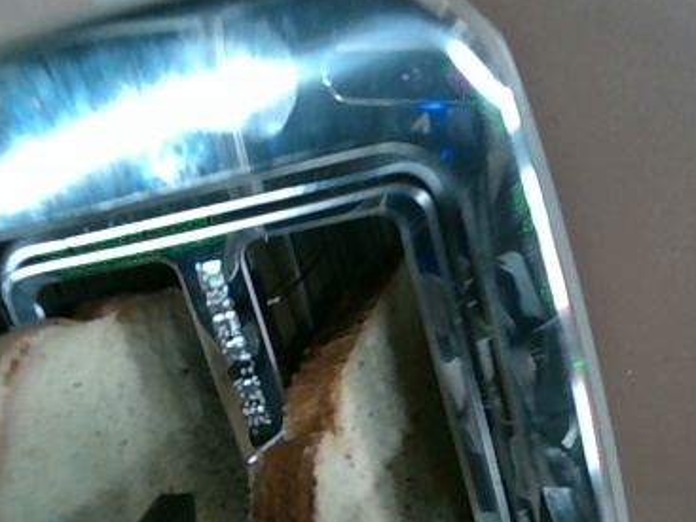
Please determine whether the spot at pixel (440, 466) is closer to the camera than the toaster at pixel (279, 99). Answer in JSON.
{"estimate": false}
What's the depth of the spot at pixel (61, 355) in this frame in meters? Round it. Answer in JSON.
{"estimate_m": 0.16}
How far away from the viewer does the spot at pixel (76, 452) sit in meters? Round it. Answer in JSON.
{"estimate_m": 0.15}
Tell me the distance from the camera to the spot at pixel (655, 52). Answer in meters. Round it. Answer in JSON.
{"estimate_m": 0.30}
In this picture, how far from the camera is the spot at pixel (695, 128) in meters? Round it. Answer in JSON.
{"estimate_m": 0.30}
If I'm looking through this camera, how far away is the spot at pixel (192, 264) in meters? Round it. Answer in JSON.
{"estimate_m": 0.16}
